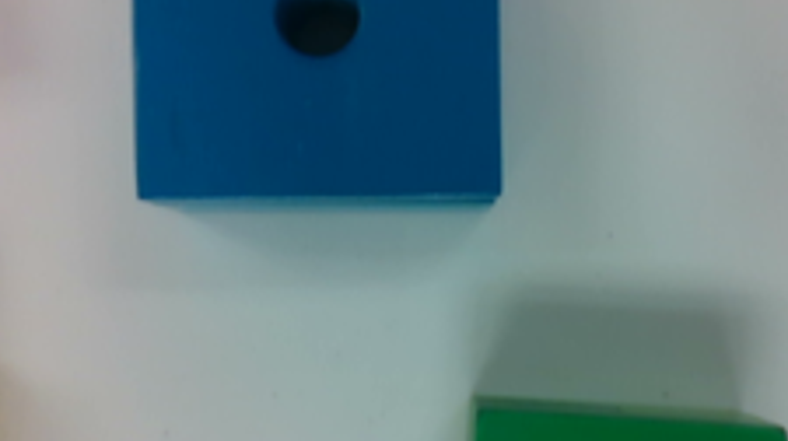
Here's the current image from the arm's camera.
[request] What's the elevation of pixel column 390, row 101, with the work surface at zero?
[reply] It's 2.9 cm up.
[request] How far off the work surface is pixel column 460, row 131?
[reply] Its height is 2.8 cm.
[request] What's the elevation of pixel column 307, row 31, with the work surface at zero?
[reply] Its height is 1.5 cm.
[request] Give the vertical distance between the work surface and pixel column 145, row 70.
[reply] Its height is 2.9 cm.
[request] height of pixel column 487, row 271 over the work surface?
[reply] It's 0.0 cm up.
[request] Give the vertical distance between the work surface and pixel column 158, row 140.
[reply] It's 2.9 cm up.
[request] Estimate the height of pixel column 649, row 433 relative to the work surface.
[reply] It's 2.9 cm up.
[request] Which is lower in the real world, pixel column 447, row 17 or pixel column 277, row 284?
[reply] It's pixel column 277, row 284.
